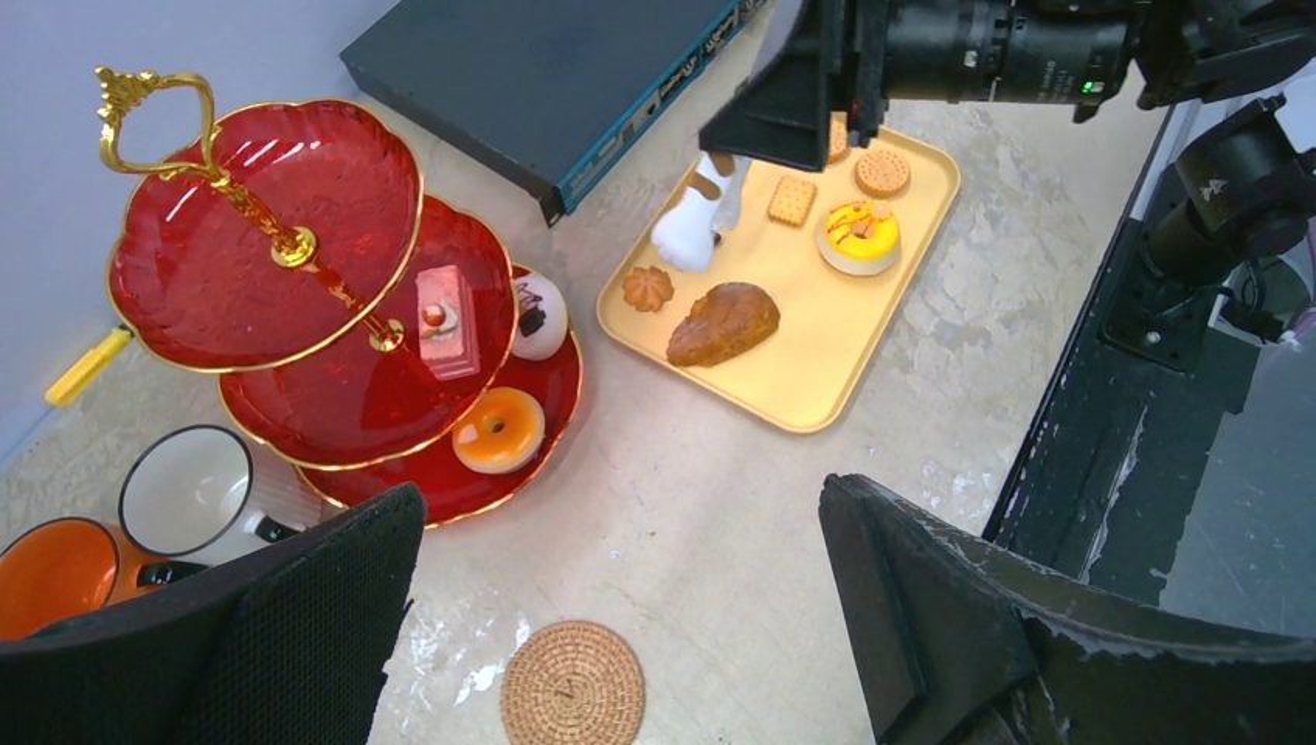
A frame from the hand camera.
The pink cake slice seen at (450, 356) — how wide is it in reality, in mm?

32

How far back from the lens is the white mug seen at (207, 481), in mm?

453

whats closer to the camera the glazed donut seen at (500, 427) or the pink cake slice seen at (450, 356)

pink cake slice

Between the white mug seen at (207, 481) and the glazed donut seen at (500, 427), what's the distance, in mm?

199

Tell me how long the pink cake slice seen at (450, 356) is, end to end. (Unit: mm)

71

